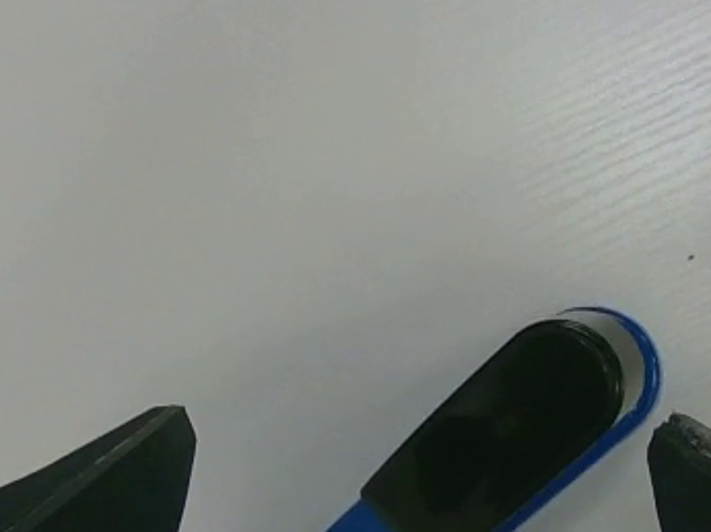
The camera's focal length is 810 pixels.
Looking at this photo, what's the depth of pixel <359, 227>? 9.4 inches
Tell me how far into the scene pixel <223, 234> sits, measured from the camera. 10.0 inches
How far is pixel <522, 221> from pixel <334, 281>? 2.3 inches
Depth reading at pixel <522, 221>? 8.8 inches
